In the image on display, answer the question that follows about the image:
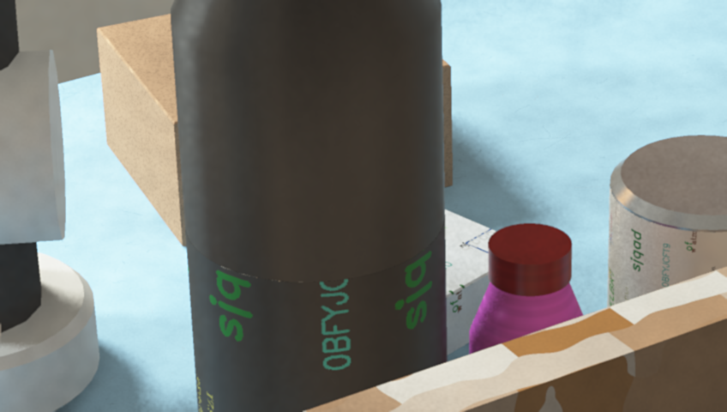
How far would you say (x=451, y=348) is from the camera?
42.04 inches

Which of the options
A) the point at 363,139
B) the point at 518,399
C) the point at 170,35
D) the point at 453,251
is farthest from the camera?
the point at 170,35

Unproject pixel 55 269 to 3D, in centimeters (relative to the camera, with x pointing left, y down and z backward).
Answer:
(13.0, 2.7, -107.2)

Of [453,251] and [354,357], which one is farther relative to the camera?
[453,251]

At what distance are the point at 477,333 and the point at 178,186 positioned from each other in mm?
267

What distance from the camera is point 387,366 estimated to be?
841 millimetres

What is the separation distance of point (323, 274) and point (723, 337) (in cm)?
22.3

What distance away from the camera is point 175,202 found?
115.1 cm

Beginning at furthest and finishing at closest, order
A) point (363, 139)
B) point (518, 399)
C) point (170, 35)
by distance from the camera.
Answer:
point (170, 35) → point (363, 139) → point (518, 399)

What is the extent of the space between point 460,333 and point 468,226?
5.8 cm

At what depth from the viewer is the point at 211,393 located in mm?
862

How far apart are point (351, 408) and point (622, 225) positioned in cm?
39.4

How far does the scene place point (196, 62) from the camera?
79.8 cm

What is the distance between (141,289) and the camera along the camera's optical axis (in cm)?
112.4

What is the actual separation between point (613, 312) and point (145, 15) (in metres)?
1.147

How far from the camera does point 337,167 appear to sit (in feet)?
2.623

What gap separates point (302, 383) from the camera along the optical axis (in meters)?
0.837

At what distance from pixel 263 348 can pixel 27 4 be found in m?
0.891

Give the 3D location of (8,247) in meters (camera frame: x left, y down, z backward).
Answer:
(0.142, 0.017, -1.015)

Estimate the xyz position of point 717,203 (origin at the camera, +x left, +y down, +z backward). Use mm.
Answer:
(-133, -1, -950)

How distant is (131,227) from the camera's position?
1.175 metres

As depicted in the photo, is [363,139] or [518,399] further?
[363,139]

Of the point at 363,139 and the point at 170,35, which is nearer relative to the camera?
the point at 363,139
